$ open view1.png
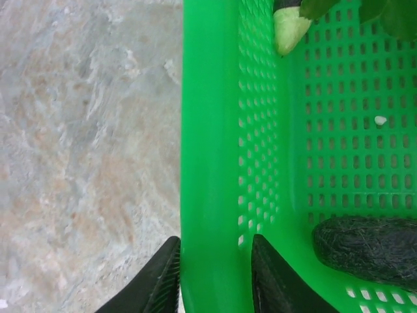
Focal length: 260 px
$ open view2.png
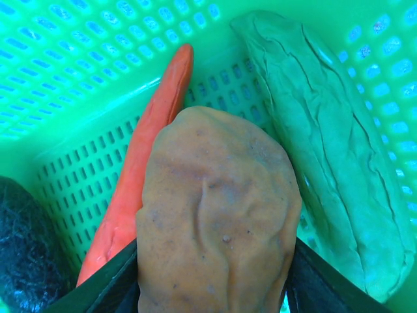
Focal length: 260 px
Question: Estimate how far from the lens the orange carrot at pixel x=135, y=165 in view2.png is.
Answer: From where the picture was taken, the orange carrot at pixel x=135, y=165 in view2.png is about 11.6cm away.

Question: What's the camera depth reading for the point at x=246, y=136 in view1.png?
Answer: The distance between the lens and the point at x=246, y=136 in view1.png is 10.8cm.

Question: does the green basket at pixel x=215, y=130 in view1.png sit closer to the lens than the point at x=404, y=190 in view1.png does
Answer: yes

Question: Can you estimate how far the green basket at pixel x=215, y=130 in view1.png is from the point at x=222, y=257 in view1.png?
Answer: The vector from the point at x=222, y=257 in view1.png to the green basket at pixel x=215, y=130 in view1.png has a length of 4.1cm.

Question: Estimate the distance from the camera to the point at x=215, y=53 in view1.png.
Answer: The estimated depth of the point at x=215, y=53 in view1.png from the camera is 8.7cm.

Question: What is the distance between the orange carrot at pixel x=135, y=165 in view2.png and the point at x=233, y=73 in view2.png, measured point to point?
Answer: distance from the orange carrot at pixel x=135, y=165 in view2.png to the point at x=233, y=73 in view2.png is roughly 6.6cm

